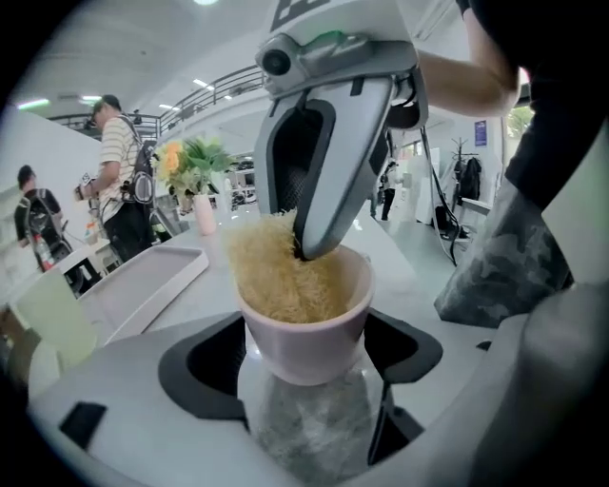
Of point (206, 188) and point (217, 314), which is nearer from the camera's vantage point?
point (217, 314)

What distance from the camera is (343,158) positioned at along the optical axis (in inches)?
2.85

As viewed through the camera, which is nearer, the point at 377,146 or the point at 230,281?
the point at 377,146

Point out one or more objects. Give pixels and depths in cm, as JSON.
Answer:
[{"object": "pale pink cup", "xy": [304, 334], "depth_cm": 3.8}]

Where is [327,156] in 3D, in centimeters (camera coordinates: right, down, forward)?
(1.3, -5.1, 7.7)

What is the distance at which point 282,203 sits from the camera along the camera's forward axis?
0.105 metres

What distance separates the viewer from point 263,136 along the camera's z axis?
0.356ft

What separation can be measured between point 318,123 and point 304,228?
89mm

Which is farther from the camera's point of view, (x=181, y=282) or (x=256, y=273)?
(x=181, y=282)

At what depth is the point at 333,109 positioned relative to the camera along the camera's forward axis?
0.237 feet

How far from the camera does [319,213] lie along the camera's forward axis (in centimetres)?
8.4

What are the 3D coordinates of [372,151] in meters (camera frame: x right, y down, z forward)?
(0.037, -0.051, 0.069)

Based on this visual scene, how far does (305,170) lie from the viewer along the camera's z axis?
0.115m

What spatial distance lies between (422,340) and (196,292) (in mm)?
260

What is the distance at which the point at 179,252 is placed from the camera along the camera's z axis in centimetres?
26.1

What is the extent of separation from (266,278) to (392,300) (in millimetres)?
166

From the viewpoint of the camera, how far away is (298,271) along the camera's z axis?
98mm
